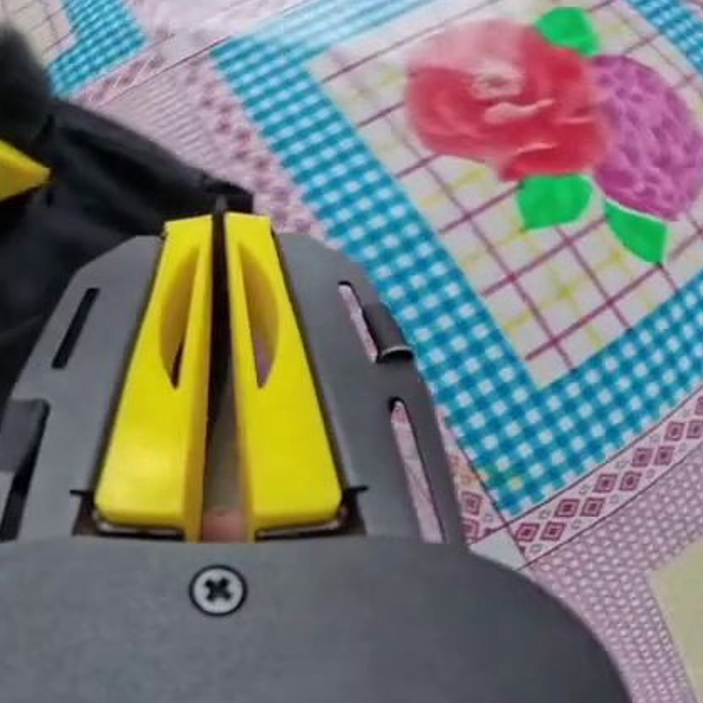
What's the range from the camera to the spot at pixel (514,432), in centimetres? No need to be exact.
Approx. 20 cm

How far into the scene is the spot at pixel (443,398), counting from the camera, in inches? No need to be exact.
Approx. 8 in

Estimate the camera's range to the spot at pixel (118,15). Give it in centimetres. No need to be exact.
Approx. 23 cm

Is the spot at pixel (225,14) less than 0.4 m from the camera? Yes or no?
Yes

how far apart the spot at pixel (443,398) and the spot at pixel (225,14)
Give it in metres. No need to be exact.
Approx. 0.24 m

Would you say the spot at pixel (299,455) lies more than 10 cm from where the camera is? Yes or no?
No

